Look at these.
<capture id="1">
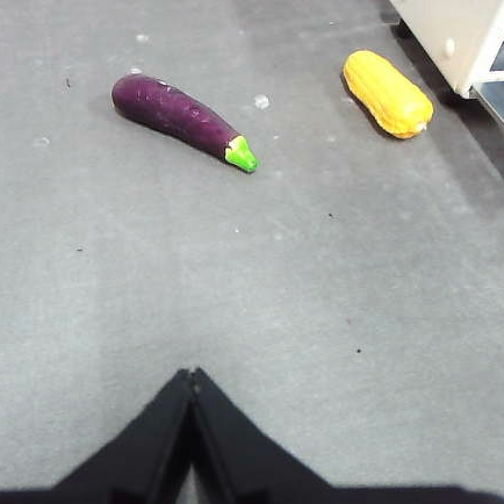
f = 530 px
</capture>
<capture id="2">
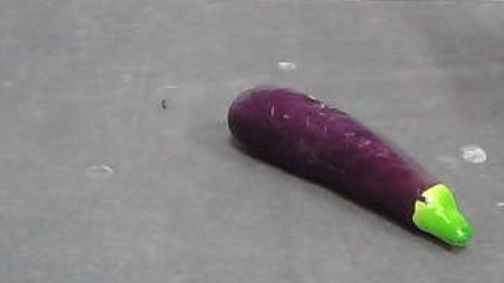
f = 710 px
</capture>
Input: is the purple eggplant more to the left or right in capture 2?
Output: right
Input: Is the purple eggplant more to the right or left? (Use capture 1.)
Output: left
